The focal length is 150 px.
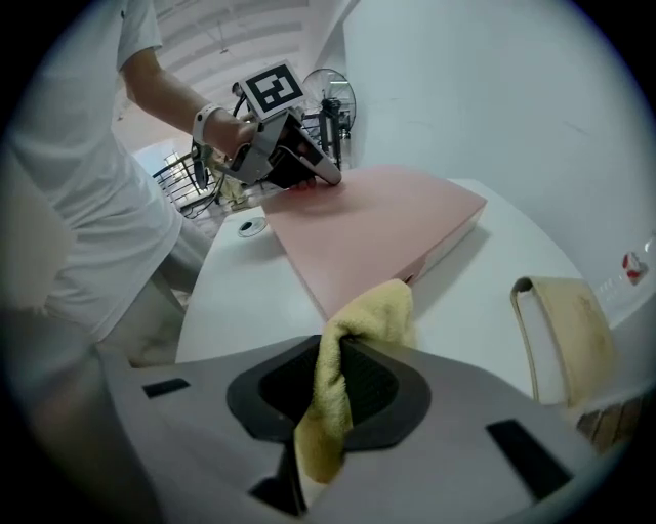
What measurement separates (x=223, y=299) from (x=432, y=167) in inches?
40.58

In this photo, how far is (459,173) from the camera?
1.754 ft

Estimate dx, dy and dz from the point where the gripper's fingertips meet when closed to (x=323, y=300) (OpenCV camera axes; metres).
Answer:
(0.000, -0.022, 0.011)

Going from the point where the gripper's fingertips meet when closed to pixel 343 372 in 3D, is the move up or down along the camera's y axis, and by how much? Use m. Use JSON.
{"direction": "down", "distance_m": 0.027}

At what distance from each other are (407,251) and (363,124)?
1.812m

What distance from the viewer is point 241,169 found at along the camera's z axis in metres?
0.173

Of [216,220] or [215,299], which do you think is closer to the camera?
[215,299]

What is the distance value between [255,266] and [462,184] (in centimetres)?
59.6

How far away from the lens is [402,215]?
0.169 m

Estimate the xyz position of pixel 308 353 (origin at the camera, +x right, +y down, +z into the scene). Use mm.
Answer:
(-15, 57, 86)

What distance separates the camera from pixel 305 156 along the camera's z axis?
0.191 m

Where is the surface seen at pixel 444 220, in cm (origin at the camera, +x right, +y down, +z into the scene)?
(13.3, -4.8, 15.8)

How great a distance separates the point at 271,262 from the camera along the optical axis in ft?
0.742

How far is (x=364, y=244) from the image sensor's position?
0.472 feet

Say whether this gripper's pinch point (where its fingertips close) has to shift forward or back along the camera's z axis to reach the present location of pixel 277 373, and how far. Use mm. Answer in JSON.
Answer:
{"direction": "back", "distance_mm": 46}

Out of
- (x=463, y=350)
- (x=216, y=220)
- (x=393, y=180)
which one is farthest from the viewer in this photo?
(x=216, y=220)

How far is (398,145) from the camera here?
907 millimetres

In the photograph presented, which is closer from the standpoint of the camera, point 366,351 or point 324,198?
point 366,351

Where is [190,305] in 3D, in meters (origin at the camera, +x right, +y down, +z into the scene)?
(-0.219, 0.070, 0.185)

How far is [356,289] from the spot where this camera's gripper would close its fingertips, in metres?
0.043

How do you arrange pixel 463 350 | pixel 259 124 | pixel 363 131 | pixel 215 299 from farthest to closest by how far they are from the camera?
pixel 363 131, pixel 215 299, pixel 259 124, pixel 463 350

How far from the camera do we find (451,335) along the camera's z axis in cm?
12.6

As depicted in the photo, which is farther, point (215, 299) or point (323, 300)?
point (215, 299)

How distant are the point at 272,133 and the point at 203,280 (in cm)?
24.4

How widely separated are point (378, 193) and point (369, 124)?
1546 millimetres

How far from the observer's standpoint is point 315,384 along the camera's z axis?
9.4 centimetres

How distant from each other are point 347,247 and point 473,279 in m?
0.174
